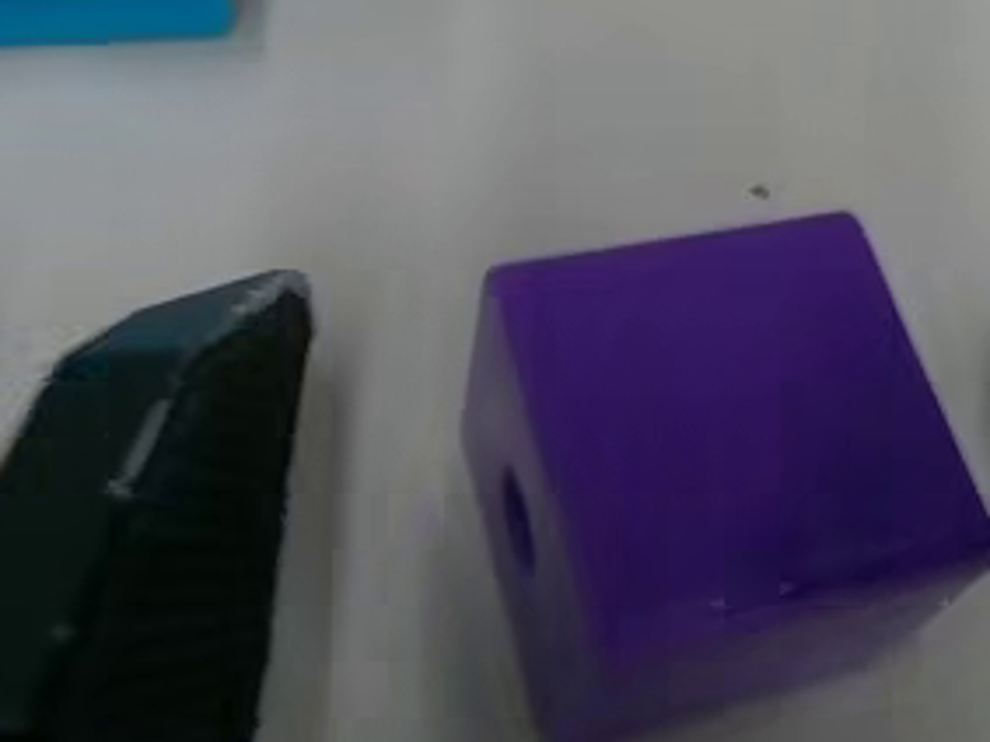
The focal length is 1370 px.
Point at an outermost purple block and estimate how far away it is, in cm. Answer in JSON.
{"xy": [729, 470], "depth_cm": 9.2}
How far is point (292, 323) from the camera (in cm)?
10.5
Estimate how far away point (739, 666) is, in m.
0.096
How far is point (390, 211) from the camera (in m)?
0.133
